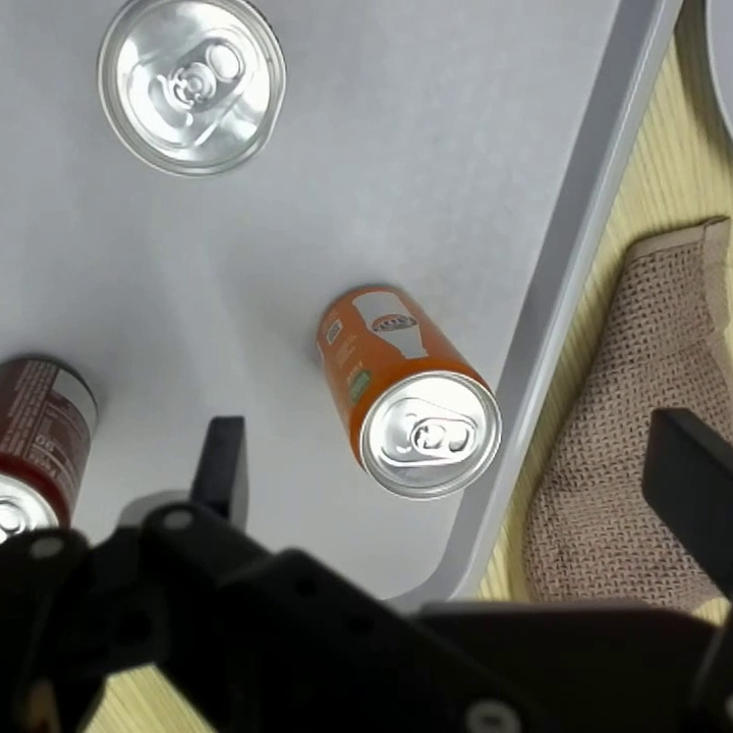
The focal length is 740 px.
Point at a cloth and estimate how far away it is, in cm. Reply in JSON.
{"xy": [611, 447], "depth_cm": 37.0}
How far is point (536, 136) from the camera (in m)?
0.342
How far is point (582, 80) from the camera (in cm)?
33.6
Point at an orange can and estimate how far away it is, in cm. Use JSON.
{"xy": [383, 355], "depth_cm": 28.3}
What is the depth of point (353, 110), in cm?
32.7
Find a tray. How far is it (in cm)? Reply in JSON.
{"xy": [229, 275], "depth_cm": 34.7}
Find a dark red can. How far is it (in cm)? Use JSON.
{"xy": [17, 433], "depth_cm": 27.8}
